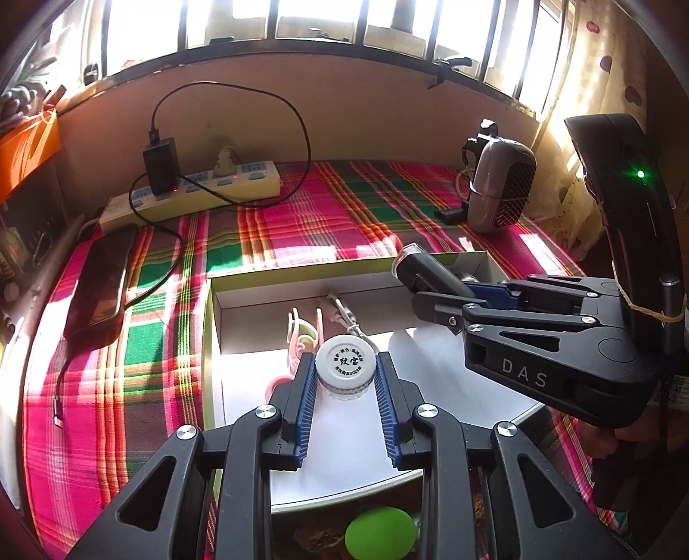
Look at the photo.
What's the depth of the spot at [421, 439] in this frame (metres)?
0.070 metres
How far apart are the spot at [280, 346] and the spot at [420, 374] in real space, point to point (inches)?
3.9 inches
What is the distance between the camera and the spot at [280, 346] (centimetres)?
17.6 centimetres
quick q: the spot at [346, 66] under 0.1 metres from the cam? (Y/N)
N
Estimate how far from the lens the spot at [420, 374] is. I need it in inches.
6.9 inches
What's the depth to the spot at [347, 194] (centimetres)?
34.1 centimetres
